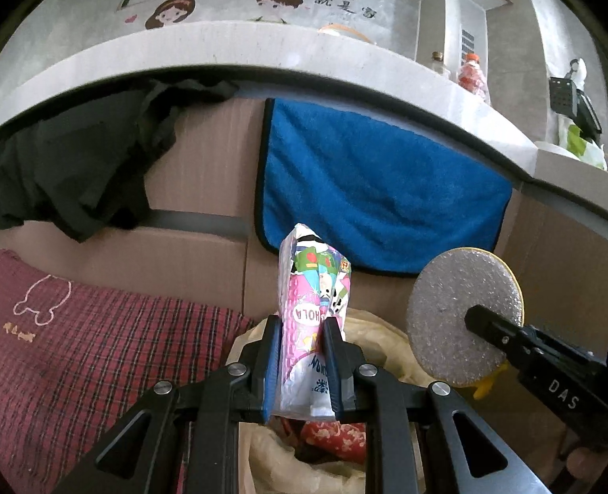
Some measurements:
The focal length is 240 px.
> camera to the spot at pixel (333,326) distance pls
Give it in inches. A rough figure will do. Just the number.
4
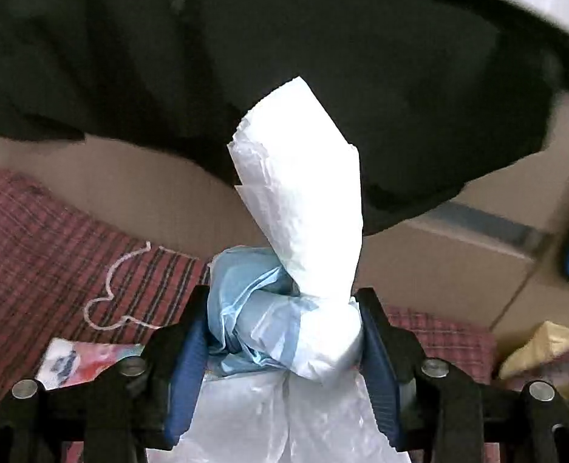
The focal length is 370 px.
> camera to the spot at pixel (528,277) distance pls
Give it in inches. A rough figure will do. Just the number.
12
